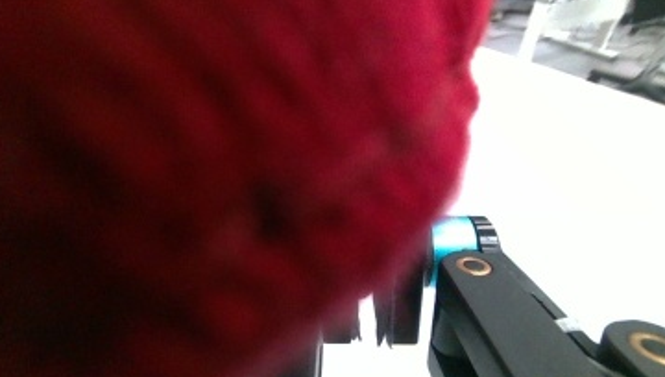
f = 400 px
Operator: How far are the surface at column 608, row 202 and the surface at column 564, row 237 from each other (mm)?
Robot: Close to 89 mm.
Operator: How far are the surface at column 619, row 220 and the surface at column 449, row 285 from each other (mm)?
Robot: Close to 403 mm.
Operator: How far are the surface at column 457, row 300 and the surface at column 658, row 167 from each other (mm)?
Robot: Close to 534 mm.
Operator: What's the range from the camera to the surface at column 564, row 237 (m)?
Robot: The depth is 0.360 m.
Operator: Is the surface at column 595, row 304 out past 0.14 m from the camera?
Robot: Yes.
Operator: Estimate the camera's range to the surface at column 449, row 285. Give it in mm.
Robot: It's roughly 69 mm from the lens.
